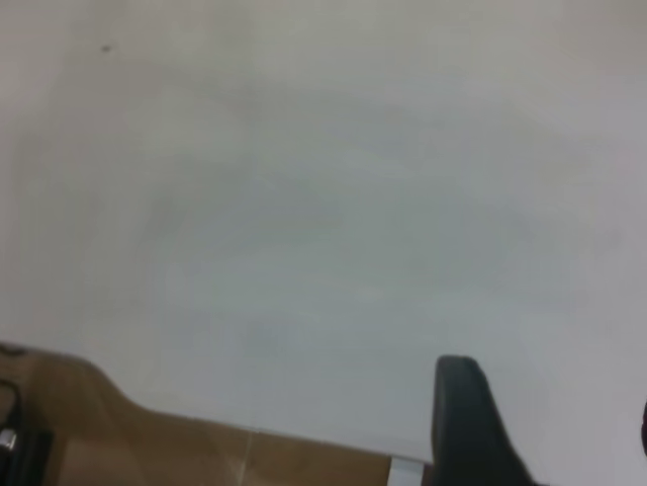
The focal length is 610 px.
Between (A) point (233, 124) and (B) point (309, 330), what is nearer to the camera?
(B) point (309, 330)

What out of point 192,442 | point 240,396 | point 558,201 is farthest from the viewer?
point 192,442

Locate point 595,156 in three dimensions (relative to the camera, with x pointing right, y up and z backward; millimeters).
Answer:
(212, 70, -474)

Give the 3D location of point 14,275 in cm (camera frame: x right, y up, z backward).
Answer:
(-21.5, -2.0, -44.0)

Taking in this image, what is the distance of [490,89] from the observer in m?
0.50

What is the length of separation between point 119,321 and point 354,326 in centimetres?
16.2

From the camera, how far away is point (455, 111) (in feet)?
1.60

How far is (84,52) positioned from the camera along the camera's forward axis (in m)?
0.51

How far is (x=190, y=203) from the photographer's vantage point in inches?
18.13

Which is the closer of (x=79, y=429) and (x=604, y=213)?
(x=604, y=213)

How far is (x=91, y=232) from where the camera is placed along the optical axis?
45.2cm

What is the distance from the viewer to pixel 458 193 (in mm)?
462

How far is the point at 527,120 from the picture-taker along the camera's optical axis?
485 millimetres

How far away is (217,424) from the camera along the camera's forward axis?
0.43 metres

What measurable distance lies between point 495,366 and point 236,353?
176mm

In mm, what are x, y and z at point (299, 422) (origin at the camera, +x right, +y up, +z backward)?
(-12, -114, -403)

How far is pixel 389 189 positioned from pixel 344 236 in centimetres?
5.2

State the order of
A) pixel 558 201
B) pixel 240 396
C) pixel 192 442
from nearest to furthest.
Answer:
1. pixel 240 396
2. pixel 558 201
3. pixel 192 442

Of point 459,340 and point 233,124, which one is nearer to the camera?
point 459,340

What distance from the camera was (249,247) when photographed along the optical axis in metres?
0.45

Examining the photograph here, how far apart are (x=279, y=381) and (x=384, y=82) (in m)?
0.25

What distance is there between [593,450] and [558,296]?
0.337 feet

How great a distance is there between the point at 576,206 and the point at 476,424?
0.40 m
